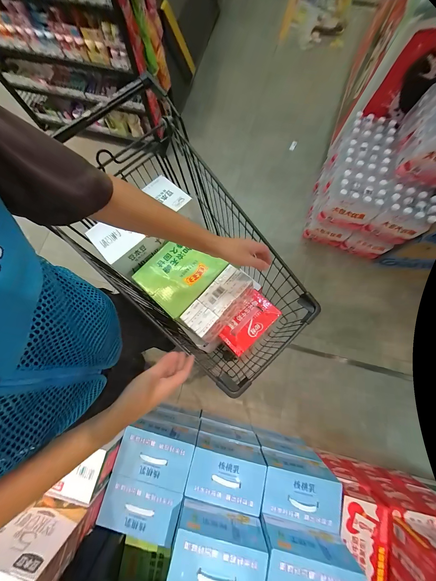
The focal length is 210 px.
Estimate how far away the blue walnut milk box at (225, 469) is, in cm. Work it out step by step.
Edge pixels: (190, 464), (264, 485)
Real size ≈ 31.3 cm
Apparent size = √((264 - 190)² + (485 - 464)²) = 77 px
Distance from the camera = focal length × real size / apparent size = 210 × 31.3 / 77 = 85.4 cm
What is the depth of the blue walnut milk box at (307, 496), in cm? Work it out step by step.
Edge pixels: (262, 448), (338, 535)
Real size ≈ 46.0 cm
Apparent size = √((338 - 262)² + (535 - 448)²) = 116 px
Distance from the camera = focal length × real size / apparent size = 210 × 46.0 / 116 = 83.3 cm
